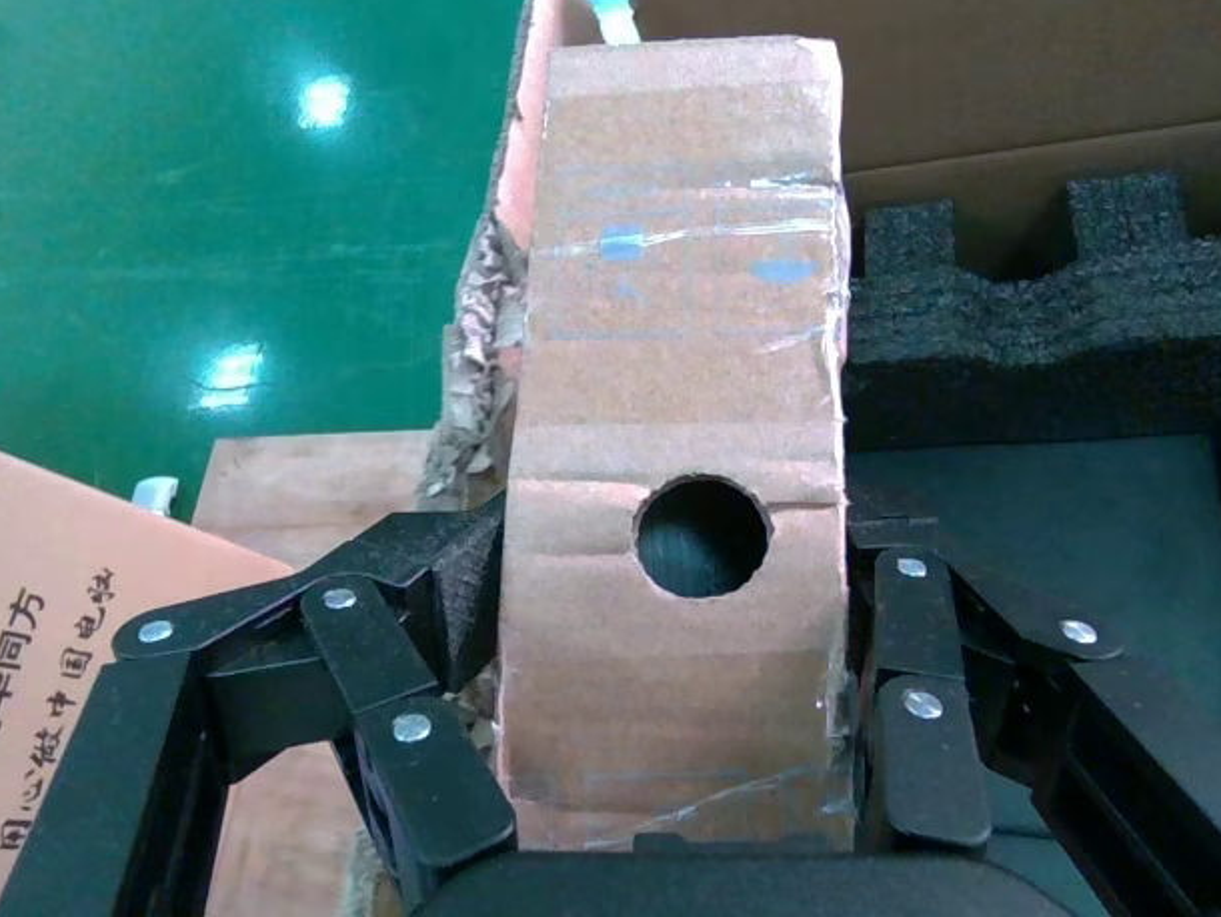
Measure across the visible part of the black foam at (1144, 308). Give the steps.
Real span ≈ 12.3 cm
Edges: (1137, 434), (1152, 174)
Span in pixels = √((1152 - 1137)² + (434 - 174)²) = 260 px
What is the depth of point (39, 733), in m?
0.831
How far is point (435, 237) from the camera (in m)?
1.385
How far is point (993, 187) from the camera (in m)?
0.414
